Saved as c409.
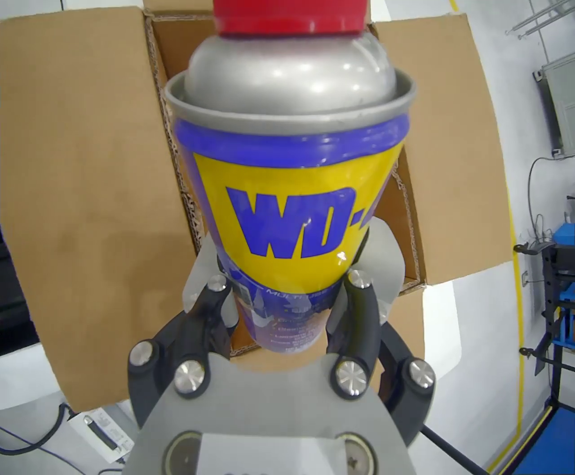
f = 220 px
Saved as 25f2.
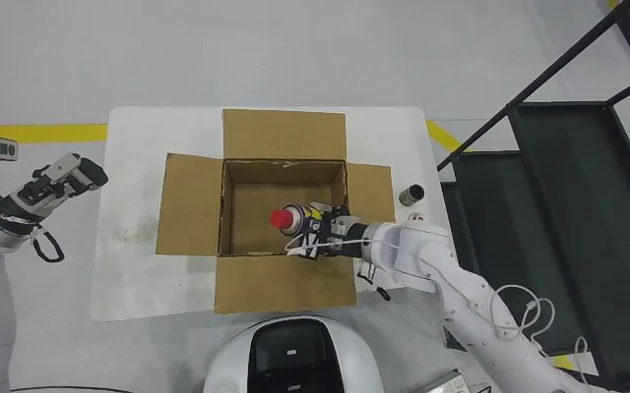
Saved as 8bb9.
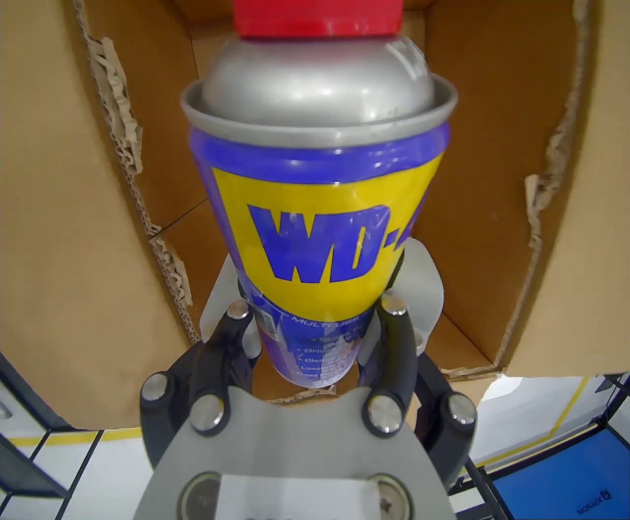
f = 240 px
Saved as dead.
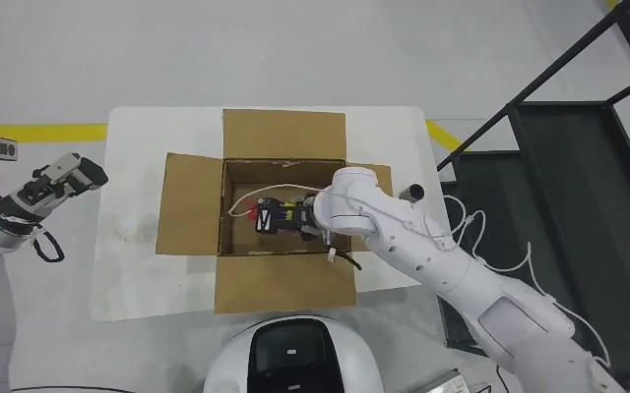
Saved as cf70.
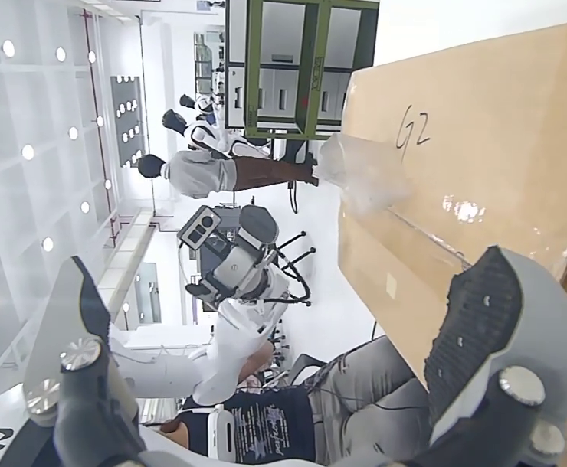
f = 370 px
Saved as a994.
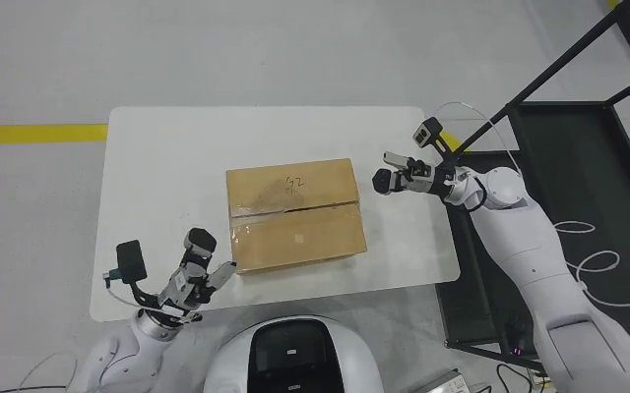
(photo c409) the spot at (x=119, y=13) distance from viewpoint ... 0.149 m
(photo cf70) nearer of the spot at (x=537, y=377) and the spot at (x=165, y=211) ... The spot at (x=537, y=377)
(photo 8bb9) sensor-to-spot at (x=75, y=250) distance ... 0.109 m
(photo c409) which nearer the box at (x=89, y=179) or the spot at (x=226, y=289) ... The spot at (x=226, y=289)
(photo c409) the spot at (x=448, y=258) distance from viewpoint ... 0.243 m
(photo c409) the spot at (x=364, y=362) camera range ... 0.061 m
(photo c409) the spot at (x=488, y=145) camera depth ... 0.231 m
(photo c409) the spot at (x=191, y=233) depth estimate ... 0.170 m
